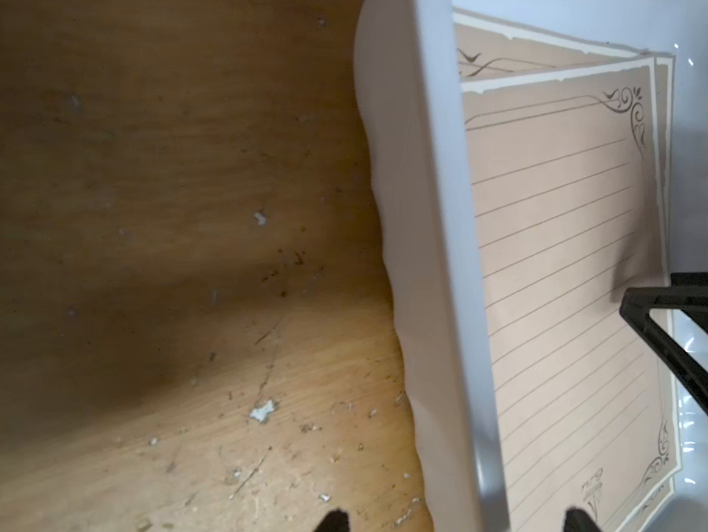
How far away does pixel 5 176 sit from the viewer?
4.50 inches

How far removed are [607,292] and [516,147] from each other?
9.6cm

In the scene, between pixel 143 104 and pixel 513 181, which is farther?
pixel 513 181

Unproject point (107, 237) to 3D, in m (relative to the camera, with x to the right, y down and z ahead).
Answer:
(-0.060, -0.006, 0.121)

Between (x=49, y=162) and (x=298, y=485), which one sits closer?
(x=49, y=162)

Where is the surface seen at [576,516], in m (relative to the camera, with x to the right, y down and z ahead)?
(0.047, 0.049, 0.075)

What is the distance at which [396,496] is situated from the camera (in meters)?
0.159

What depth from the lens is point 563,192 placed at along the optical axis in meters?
0.178

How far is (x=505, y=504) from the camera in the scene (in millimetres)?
94

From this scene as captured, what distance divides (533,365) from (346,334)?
0.309ft

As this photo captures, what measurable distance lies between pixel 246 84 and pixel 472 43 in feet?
0.268

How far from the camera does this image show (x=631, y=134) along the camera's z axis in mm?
195

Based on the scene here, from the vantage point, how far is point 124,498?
0.411 ft

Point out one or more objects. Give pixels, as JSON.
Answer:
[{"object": "box", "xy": [432, 243]}]

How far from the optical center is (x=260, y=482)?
0.455ft

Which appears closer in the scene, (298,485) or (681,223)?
(298,485)

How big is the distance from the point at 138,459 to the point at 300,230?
2.95 inches

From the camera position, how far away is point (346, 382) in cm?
14.8
